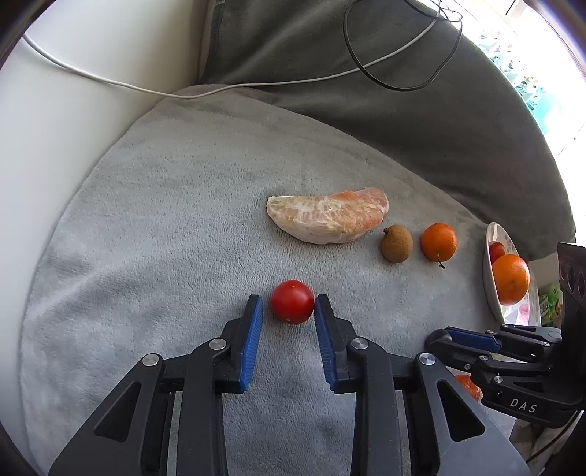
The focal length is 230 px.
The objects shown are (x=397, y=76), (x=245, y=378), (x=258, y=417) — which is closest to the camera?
(x=245, y=378)

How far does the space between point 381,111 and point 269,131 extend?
0.449ft

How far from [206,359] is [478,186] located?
0.399m

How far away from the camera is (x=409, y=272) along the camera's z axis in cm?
17.3

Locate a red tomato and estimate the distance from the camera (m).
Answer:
[292,301], 0.115 m

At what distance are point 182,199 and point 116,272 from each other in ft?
0.218

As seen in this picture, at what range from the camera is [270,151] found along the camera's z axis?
17.9 centimetres

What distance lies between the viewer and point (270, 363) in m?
0.113

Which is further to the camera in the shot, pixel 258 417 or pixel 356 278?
pixel 356 278

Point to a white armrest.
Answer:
[55, 128]

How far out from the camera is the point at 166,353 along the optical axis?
0.323ft

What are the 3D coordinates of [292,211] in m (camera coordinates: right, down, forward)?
(0.003, -0.021, 0.147)

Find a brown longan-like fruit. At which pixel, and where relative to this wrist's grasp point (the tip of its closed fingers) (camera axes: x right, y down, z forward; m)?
(396, 244), offset (0.083, -0.035, 0.028)

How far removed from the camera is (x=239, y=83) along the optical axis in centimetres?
21.8

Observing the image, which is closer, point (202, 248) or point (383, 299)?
point (202, 248)

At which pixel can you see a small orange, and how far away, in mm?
[438,242], 169 mm

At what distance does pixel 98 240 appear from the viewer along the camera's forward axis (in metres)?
0.109

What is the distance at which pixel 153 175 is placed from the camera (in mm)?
139

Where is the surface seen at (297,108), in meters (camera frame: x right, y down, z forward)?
(0.010, -0.159, 0.230)

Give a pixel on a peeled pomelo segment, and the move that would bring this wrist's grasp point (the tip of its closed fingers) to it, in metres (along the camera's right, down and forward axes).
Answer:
(328, 219), offset (0.025, -0.050, 0.010)

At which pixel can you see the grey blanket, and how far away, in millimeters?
(165, 220), 130 millimeters

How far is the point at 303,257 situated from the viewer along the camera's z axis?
15.1 centimetres

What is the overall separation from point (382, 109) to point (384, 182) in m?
0.094
